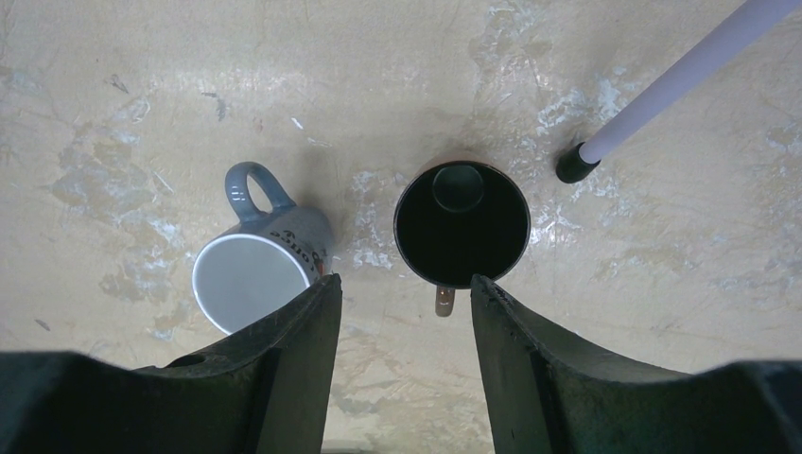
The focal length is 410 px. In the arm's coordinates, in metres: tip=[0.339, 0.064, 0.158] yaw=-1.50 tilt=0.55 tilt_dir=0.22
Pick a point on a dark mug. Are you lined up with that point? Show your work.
Dark mug: pixel (462, 224)
Going straight down, the gripper lands at: (417, 245)
Offset right in the image: about 0.026 m
Offset up in the image: about -0.004 m
Image right, in the arm's axes = (cos(yaw), sin(yaw)) = (cos(-1.50), sin(-1.50)) = (0.071, -0.997)
Image up, in the arm's axes = (-sin(yaw), cos(yaw)) = (0.997, 0.071)
Move = offset right * image right + offset up * image up = 0.026 * (0.071, -0.997) + (-0.004) * (0.997, 0.071) = (-0.002, -0.026) m
Target = tip + move = (0.339, 0.064) + (-0.002, -0.026) = (0.337, 0.038) m
Length of the move = sqrt((-0.002)^2 + (-0.026)^2) = 0.026 m
Lined up (within 0.02 m)? 0.026 >= 0.02, so no
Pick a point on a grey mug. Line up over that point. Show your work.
Grey mug: pixel (255, 270)
Going straight down, the gripper lands at: (417, 245)
Offset right in the image: about -0.087 m
Offset up in the image: about -0.014 m
Image right, in the arm's axes = (cos(yaw), sin(yaw)) = (cos(-1.50), sin(-1.50)) = (0.071, -0.997)
Image up, in the arm's axes = (-sin(yaw), cos(yaw)) = (0.997, 0.071)
Move = offset right * image right + offset up * image up = -0.087 * (0.071, -0.997) + (-0.014) * (0.997, 0.071) = (-0.020, 0.086) m
Target = tip + move = (0.339, 0.064) + (-0.020, 0.086) = (0.319, 0.150) m
Length of the move = sqrt((-0.020)^2 + 0.086^2) = 0.088 m
Lined up already (within 0.02 m)? 0.088 >= 0.02, so no
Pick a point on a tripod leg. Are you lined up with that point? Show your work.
Tripod leg: pixel (662, 85)
Going straight down, the gripper lands at: (417, 245)
Offset right in the image: about 0.110 m
Offset up in the image: about 0.080 m
Image right, in the arm's axes = (cos(yaw), sin(yaw)) = (cos(-1.50), sin(-1.50)) = (0.071, -0.997)
Image up, in the arm's axes = (-sin(yaw), cos(yaw)) = (0.997, 0.071)
Move = offset right * image right + offset up * image up = 0.110 * (0.071, -0.997) + 0.080 * (0.997, 0.071) = (0.088, -0.104) m
Target = tip + move = (0.339, 0.064) + (0.088, -0.104) = (0.427, -0.040) m
Length of the move = sqrt(0.088^2 + (-0.104)^2) = 0.136 m
Lined up (within 0.02 m)? 0.136 >= 0.02, so no
